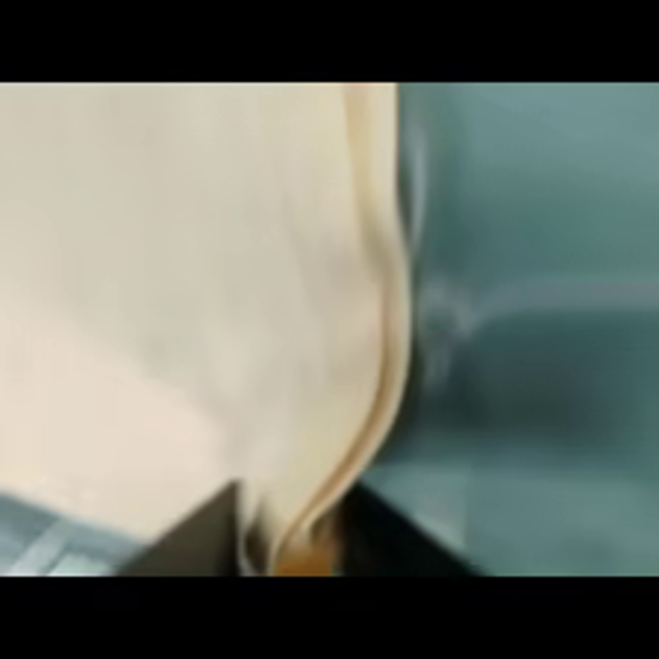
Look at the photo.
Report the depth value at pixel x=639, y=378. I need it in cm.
11.7 cm
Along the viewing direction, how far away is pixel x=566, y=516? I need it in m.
0.146 m
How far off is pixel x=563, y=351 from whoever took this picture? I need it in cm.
12.2 cm
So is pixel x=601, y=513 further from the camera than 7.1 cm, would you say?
yes
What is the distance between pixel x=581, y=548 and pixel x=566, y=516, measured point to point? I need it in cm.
1.0 cm
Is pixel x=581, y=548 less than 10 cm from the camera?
no
